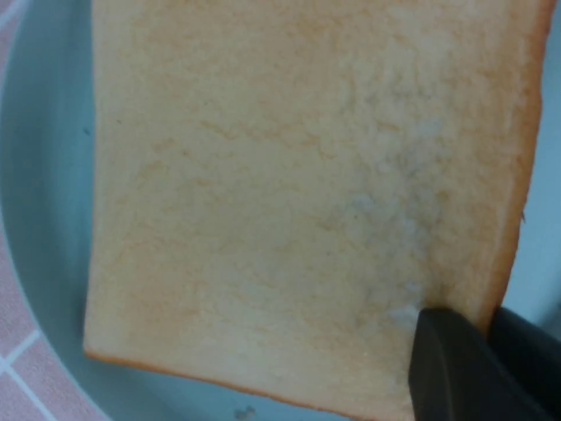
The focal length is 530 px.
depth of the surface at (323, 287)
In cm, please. The distance from the camera to the surface at (323, 287) is 11.9 cm.
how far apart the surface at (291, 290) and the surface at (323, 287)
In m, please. The direct distance between the surface at (291, 290) and the surface at (323, 287) works out to 0.007 m.
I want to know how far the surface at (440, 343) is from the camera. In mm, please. The surface at (440, 343) lies at roughly 100 mm from the camera.
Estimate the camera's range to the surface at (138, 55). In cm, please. The z-distance from the camera to the surface at (138, 55) is 12.3 cm.
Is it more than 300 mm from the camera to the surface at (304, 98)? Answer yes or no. no
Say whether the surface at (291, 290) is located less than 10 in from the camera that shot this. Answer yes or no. yes
